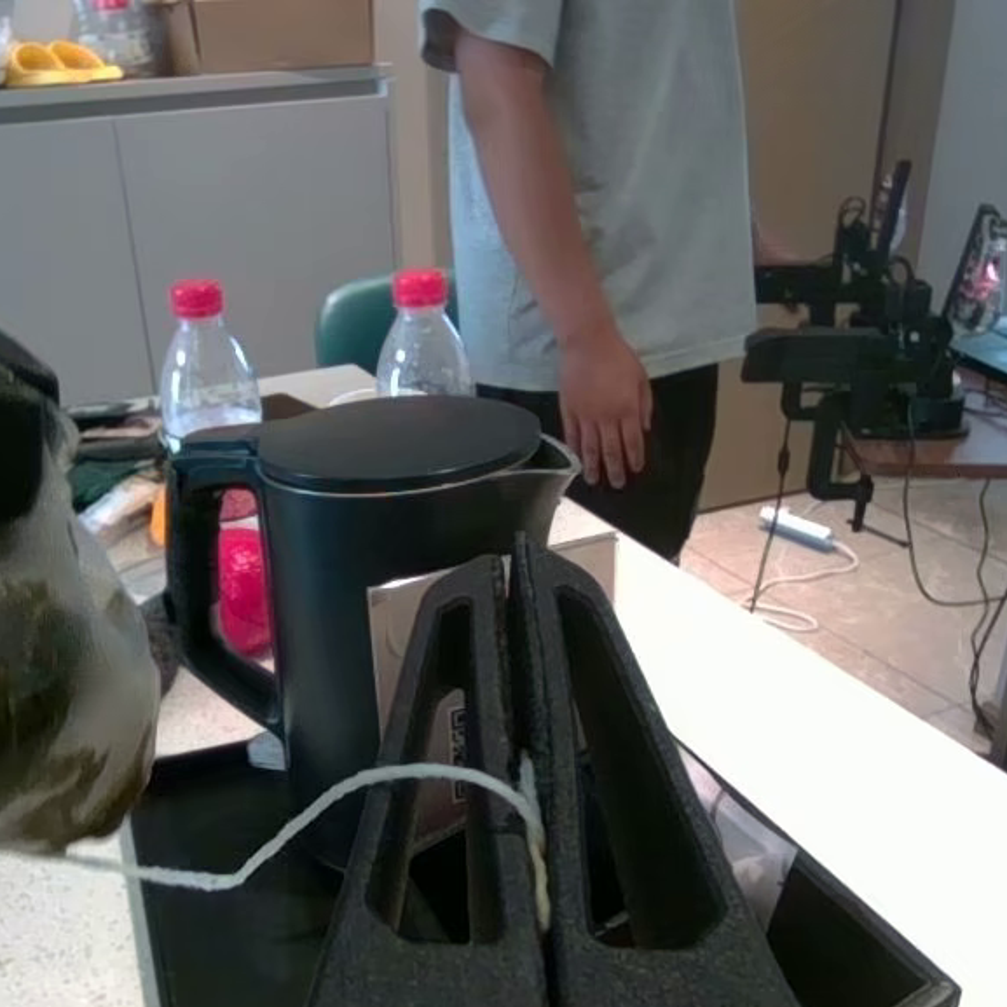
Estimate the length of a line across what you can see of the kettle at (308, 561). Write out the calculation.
Actual size ≈ 17.9 cm
Opposite edges: (213, 688), (434, 397)
Size in pixels = √((434 − 213)² + (688 − 397)²) = 365 px
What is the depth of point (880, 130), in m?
2.807
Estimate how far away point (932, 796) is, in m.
0.532
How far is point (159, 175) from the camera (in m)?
2.046
